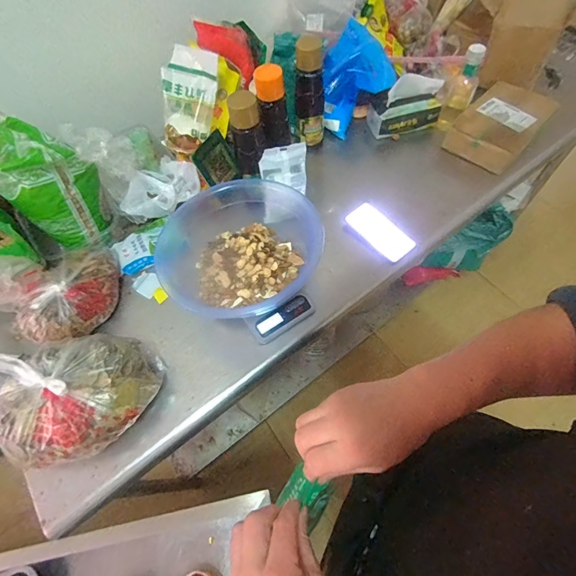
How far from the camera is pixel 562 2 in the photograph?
0.732m

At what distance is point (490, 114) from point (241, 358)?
79.5 centimetres

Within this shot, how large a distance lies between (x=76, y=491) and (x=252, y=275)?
460mm

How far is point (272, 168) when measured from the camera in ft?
2.438

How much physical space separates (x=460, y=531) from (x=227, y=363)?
0.455 metres

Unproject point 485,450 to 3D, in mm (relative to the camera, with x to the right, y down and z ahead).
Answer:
(209, 171, 366)

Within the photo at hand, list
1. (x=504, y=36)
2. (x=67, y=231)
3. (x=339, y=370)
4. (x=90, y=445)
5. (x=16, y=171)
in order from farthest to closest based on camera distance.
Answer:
(x=339, y=370) > (x=504, y=36) > (x=67, y=231) > (x=16, y=171) > (x=90, y=445)

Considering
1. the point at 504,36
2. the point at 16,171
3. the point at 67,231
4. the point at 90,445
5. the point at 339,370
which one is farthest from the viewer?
the point at 339,370

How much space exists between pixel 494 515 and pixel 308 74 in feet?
2.623

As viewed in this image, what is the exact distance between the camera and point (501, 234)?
1104mm

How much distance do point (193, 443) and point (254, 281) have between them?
0.669 meters

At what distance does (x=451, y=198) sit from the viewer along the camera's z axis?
0.881m

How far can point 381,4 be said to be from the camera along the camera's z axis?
906 millimetres

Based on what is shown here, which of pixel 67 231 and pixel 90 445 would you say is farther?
pixel 67 231

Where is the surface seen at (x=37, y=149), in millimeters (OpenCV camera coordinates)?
(-417, -231, 577)

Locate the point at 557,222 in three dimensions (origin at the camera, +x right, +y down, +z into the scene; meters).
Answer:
(1.108, -0.270, 1.426)

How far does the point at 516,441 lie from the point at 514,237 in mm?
1380

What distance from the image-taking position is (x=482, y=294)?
137.7 cm

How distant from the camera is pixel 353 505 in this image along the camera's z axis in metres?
0.377

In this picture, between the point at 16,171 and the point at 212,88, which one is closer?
the point at 16,171

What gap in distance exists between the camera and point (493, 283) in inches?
55.28

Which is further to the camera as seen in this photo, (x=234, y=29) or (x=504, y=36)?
(x=504, y=36)

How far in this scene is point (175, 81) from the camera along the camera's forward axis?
772 mm
